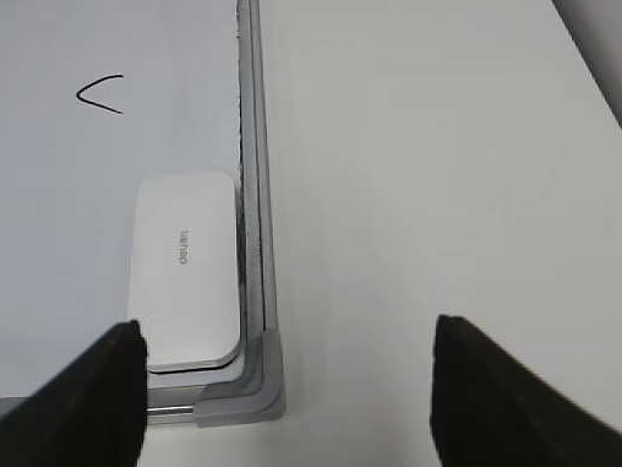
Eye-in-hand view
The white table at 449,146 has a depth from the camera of 0.451 m.
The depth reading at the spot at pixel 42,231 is 0.394 m.
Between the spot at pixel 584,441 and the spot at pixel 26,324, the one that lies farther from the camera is the spot at pixel 26,324.
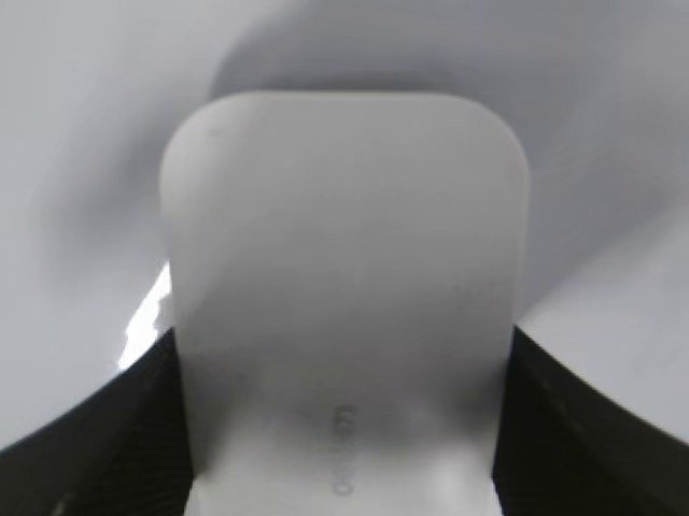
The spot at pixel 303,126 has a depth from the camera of 0.089 m.
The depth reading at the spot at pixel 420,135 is 0.090 m.
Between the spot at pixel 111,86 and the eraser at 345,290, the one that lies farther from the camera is the spot at pixel 111,86.
